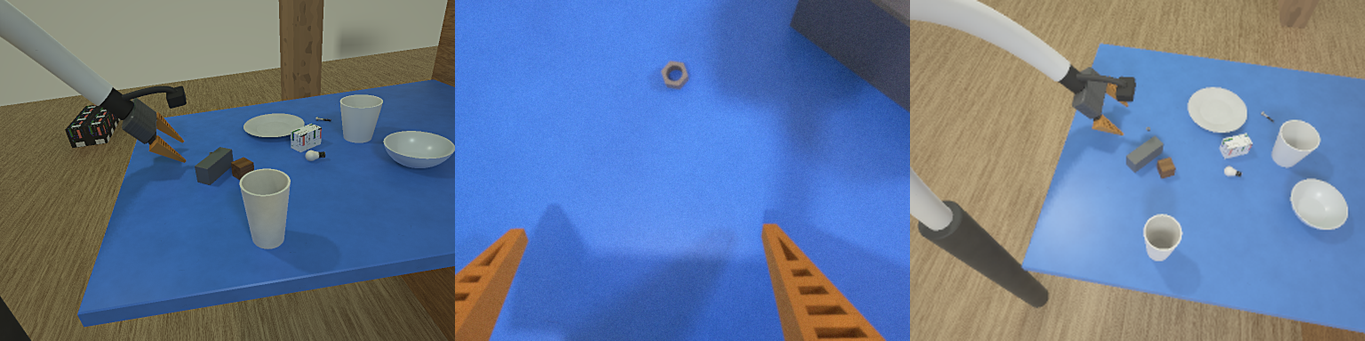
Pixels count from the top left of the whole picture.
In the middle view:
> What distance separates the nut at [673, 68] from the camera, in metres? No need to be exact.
0.15 metres
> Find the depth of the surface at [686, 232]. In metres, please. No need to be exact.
0.14 metres
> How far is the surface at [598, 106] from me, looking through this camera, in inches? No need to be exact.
6 inches
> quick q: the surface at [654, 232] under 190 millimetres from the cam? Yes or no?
Yes
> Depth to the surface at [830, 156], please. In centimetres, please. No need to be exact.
14 centimetres
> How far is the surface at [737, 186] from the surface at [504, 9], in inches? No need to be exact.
5 inches
